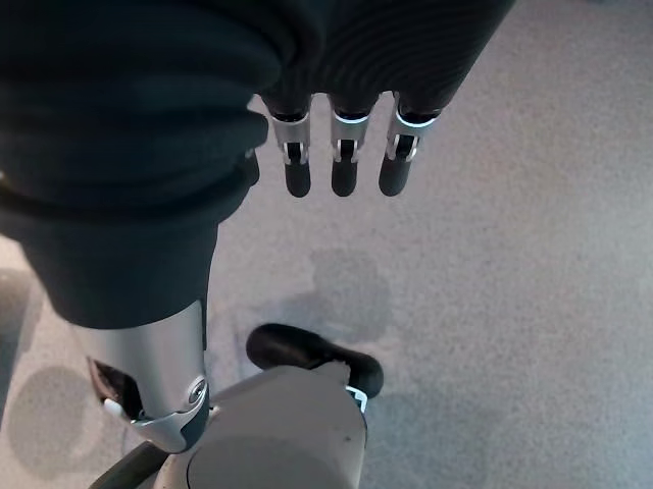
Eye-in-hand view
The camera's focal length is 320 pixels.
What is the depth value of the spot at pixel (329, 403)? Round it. 22 centimetres
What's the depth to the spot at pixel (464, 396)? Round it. 44 centimetres
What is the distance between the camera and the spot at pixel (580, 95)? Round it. 50 centimetres
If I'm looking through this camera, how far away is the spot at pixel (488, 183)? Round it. 49 centimetres
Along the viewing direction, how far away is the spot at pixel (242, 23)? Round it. 6 centimetres
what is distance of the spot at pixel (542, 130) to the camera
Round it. 49 centimetres
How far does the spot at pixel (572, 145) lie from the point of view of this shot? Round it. 49 centimetres
